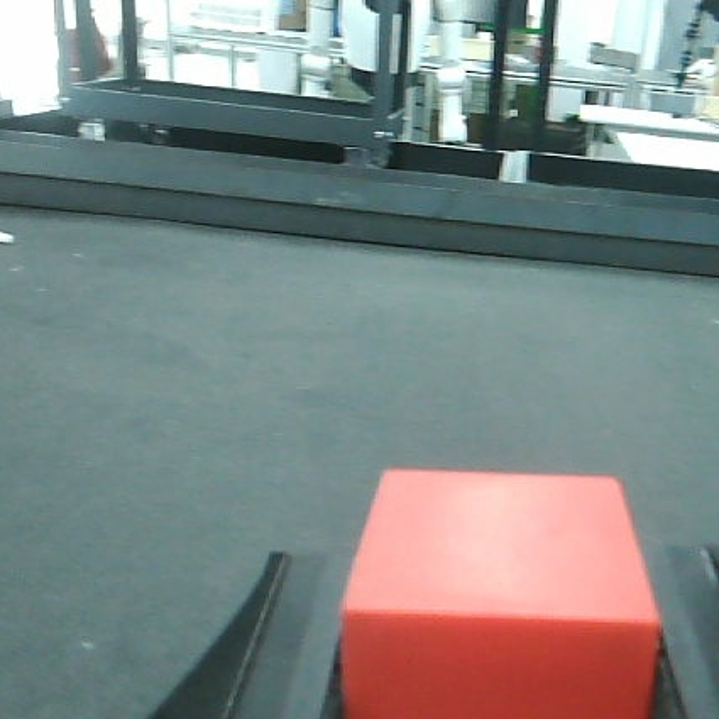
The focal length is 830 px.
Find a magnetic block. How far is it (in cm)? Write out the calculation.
Location: (499, 652)
Opposite edges: (340, 640), (658, 640)
Size in the image = 658 - 340 = 318 px
Actual size ≈ 3.8 cm
Depth = focal length × actual size / size in the image = 830 × 3.8 / 318 = 9.9 cm
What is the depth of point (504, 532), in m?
0.109
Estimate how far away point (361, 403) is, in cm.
66.5
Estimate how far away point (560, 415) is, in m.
0.673
